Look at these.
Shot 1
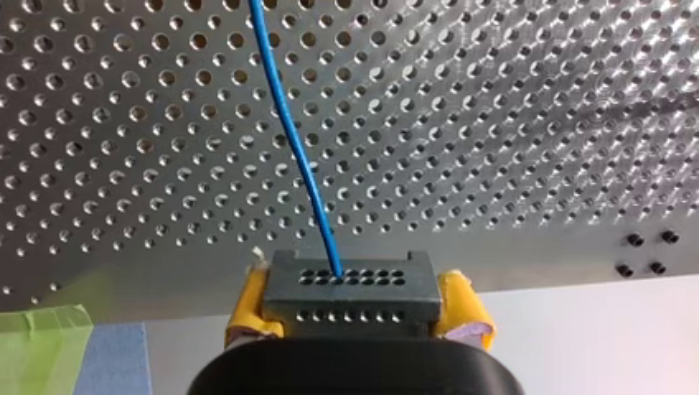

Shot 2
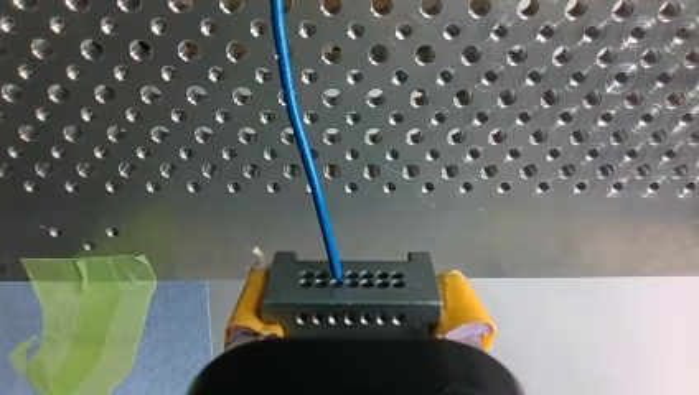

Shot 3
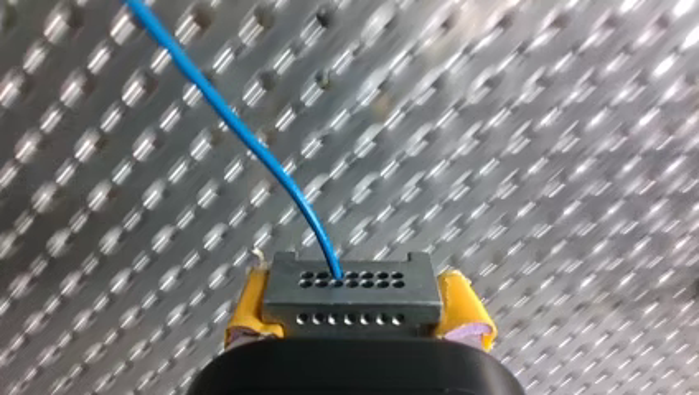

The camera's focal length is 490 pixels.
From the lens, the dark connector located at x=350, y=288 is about 11.9 cm away.
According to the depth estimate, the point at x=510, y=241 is 21.9 cm from the camera.
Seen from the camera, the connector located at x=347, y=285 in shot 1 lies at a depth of 12.0 cm.
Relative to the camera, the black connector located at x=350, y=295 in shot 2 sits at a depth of 11.8 cm.
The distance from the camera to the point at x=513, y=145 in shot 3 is 19.5 cm.
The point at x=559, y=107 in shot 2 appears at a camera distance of 23.3 cm.
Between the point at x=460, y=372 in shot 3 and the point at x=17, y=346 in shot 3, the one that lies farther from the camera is the point at x=17, y=346 in shot 3.
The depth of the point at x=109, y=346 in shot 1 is 50.3 cm.
